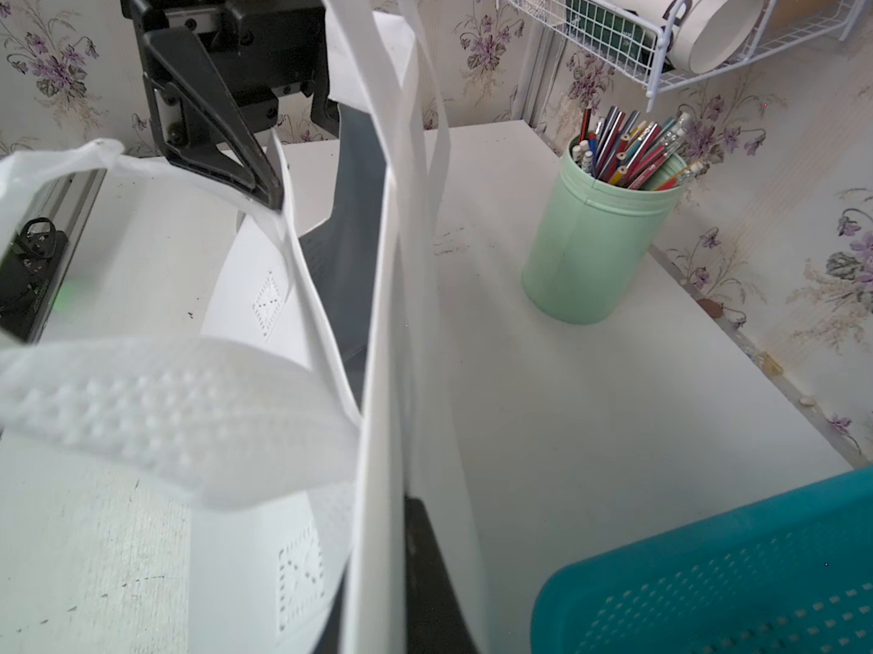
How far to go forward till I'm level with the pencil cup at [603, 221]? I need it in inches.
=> 11.1 inches more.
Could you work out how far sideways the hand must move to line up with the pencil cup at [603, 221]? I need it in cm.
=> 18.5 centimeters to the right or so.
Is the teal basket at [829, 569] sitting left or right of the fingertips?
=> It's right for the teal basket at [829, 569].
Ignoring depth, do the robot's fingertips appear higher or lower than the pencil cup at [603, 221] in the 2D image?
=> In the 2D image, the robot's fingertips appear lower than the pencil cup at [603, 221].
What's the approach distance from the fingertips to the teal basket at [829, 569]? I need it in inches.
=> That'd be 4.4 inches.
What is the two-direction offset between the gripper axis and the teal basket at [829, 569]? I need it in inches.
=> You'd move 12.1 inches to the right and 8.0 inches down.
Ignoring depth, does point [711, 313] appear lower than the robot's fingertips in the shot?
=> No.
